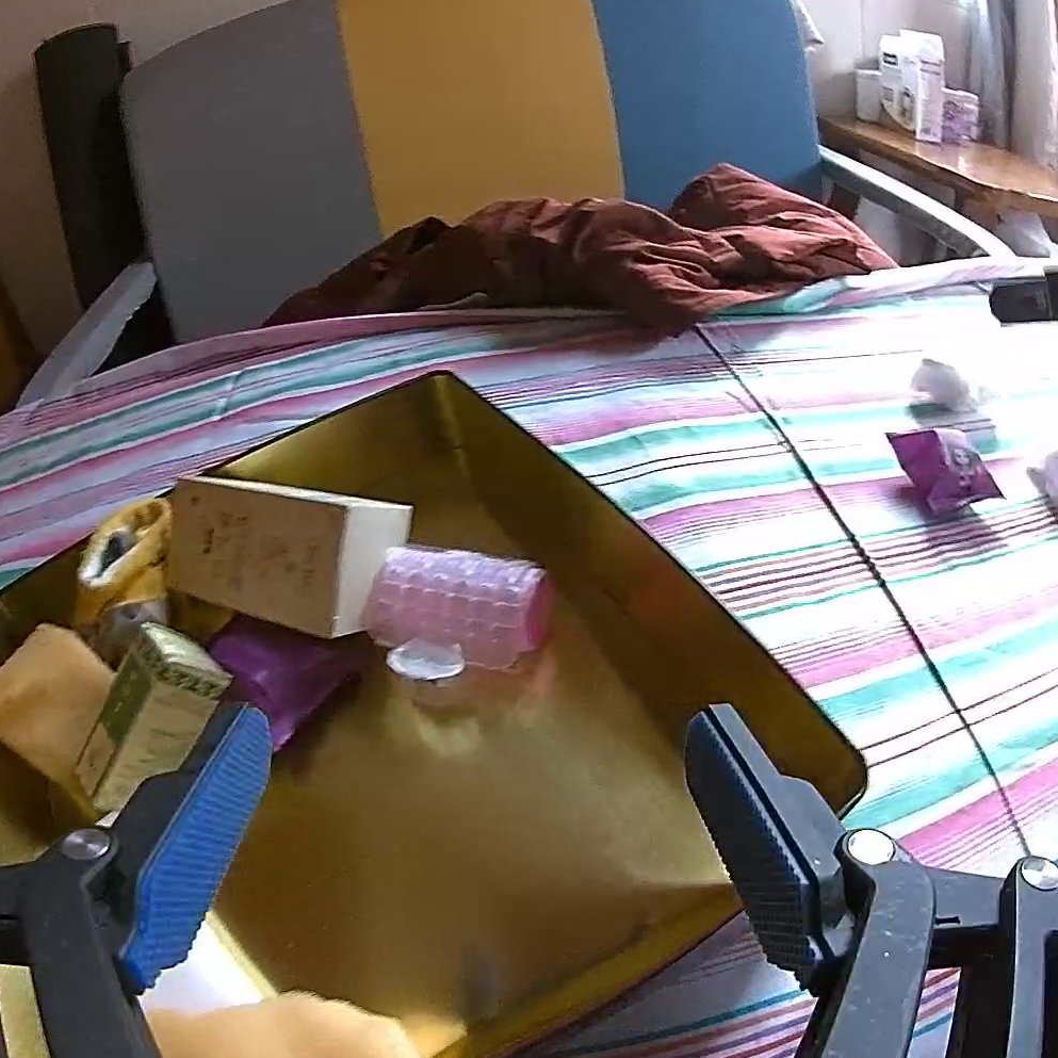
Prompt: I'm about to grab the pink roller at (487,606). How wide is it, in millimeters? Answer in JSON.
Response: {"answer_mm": 38}

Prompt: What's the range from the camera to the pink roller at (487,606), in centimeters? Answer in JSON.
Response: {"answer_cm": 24.4}

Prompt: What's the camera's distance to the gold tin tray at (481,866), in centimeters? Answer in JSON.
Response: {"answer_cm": 20.3}

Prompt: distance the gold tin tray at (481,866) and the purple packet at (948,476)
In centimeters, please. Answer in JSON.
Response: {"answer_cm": 28.8}

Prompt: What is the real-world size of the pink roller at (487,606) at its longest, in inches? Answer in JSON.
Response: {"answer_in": 2.8}

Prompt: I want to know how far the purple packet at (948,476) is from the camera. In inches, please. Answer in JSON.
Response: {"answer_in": 10.7}

